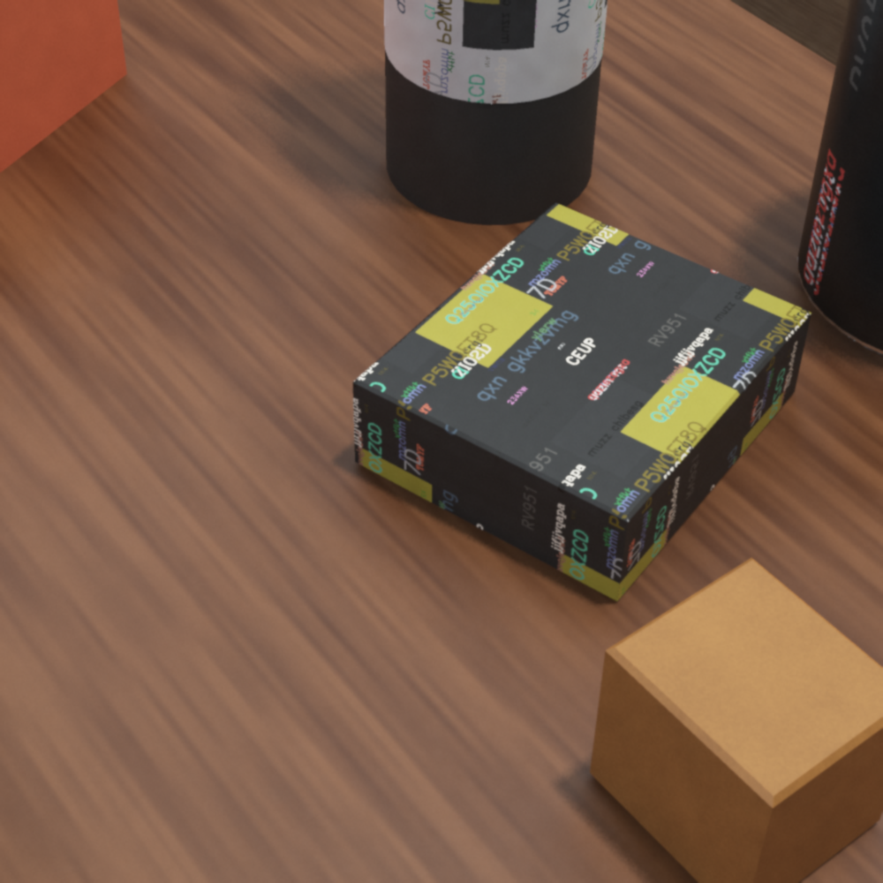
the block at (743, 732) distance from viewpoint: 0.309 m
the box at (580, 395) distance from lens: 0.393 m
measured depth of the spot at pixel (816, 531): 0.401 m
